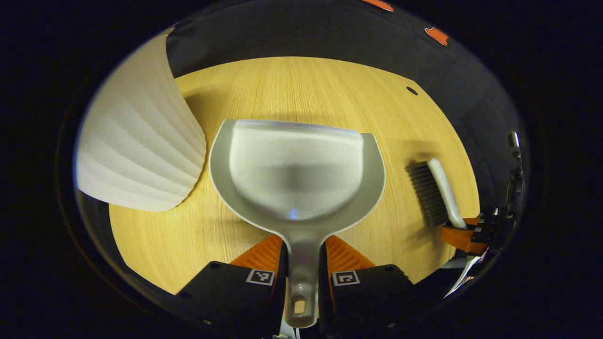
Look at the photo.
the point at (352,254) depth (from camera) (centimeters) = 8.9
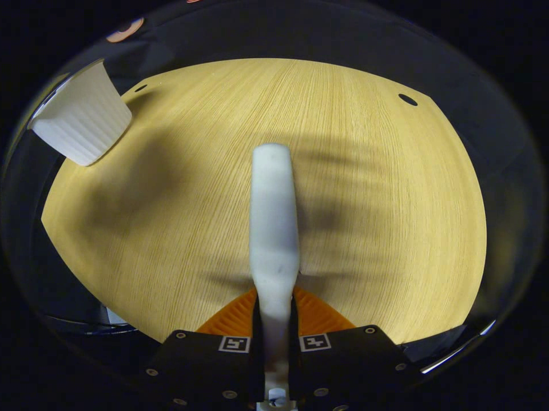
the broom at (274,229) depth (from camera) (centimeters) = 10.9
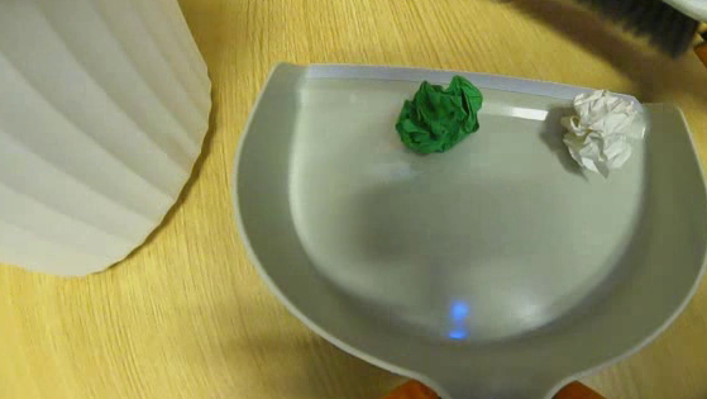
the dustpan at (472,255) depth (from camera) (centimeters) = 15.3
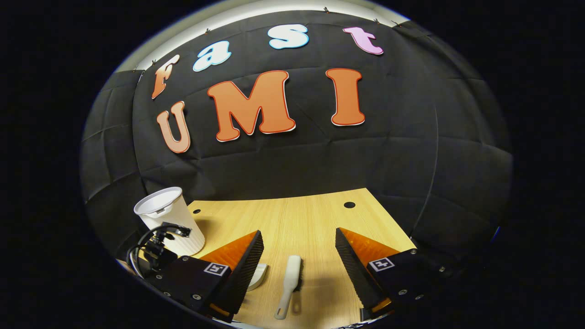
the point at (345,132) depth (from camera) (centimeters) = 52.9
